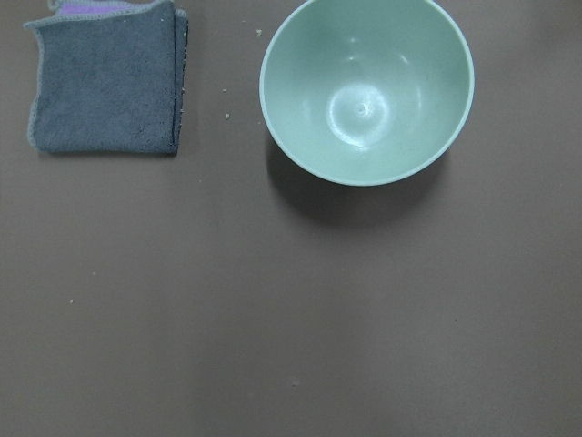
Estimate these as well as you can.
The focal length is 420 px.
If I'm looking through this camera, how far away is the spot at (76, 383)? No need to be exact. 13 in
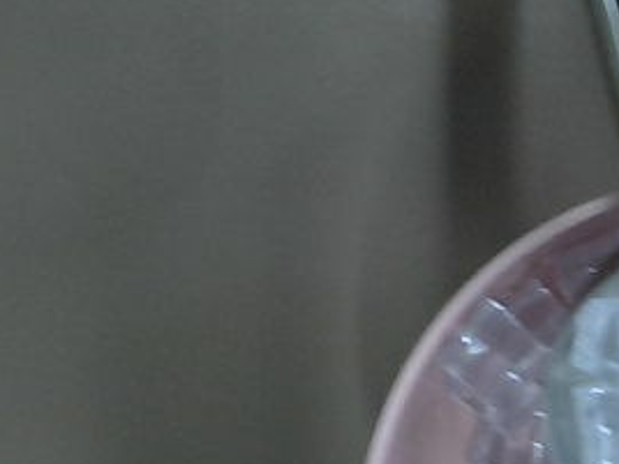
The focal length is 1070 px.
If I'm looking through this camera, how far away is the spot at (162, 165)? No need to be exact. 15 in
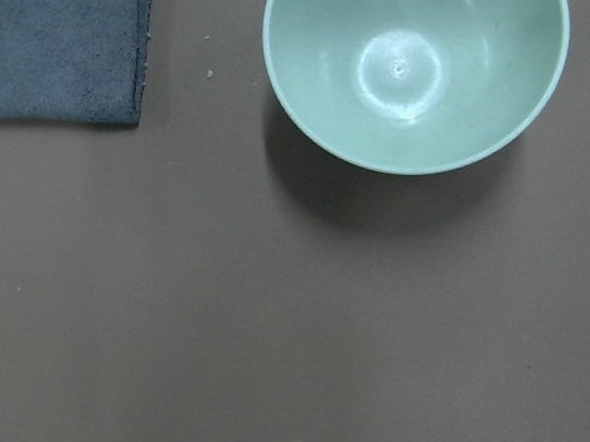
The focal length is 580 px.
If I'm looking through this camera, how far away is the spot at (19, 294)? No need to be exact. 13 in
